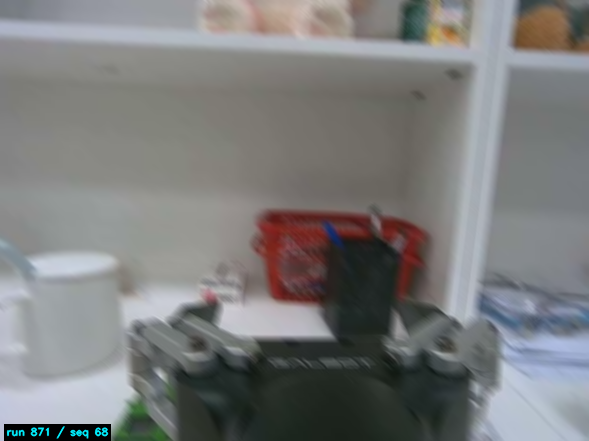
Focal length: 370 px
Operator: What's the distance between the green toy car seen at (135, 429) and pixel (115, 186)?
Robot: 53.8 cm
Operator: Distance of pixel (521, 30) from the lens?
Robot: 43.6 cm
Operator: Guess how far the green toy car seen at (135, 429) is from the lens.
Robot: 23.4 cm
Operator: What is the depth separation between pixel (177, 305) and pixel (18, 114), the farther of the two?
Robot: 15.8 cm
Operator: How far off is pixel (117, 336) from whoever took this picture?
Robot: 35.8 cm
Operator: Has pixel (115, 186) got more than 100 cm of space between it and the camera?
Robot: No
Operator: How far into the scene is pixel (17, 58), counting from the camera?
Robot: 50.0 cm
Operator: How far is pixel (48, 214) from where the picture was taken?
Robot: 68.8 cm
